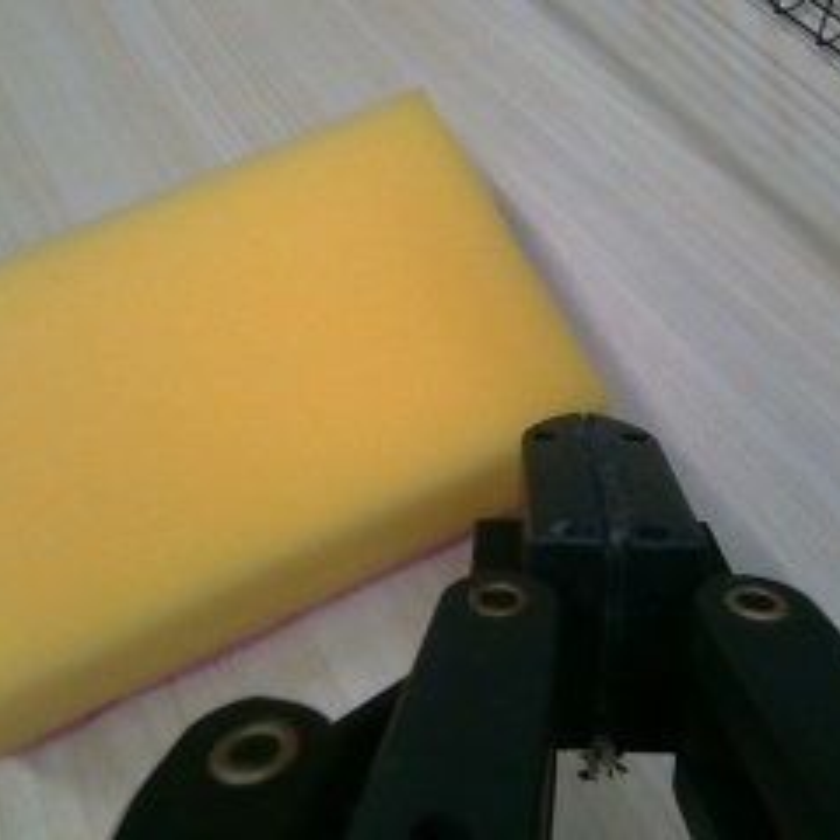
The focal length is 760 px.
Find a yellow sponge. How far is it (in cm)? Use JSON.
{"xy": [159, 428], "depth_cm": 11.0}
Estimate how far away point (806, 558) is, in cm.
12.3
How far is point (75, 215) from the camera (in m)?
0.17
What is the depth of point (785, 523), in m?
0.13
